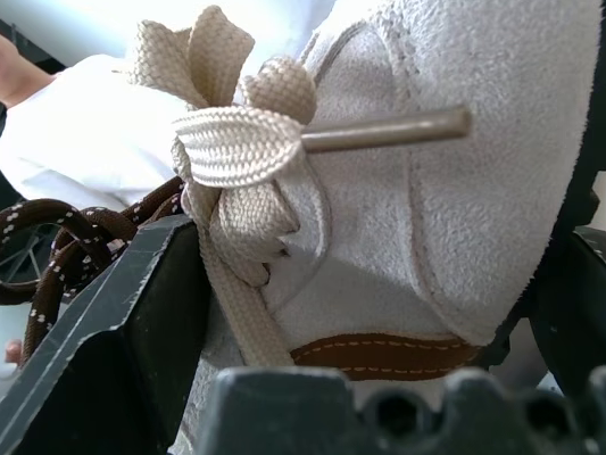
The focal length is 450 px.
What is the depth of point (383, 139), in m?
0.069
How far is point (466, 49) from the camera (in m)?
0.067
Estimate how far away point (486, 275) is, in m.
0.074
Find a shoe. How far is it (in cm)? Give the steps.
Pixel: (373, 264)
Endpoints: (183, 206), (575, 161)
Size in the image = sqrt((575 - 183)**2 + (206 - 161)**2) = 395 px
Physical size ~ 6.9 cm
Distance from the camera = focal length * physical size / size in the image = 450 * 6.9 / 395 = 7.9 cm
